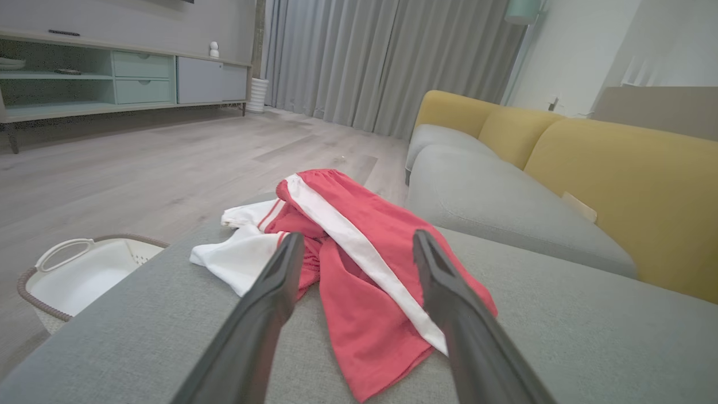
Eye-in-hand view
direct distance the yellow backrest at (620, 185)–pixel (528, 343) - 0.94 meters
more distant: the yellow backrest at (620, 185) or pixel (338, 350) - The yellow backrest at (620, 185)
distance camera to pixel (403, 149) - 3.17 meters
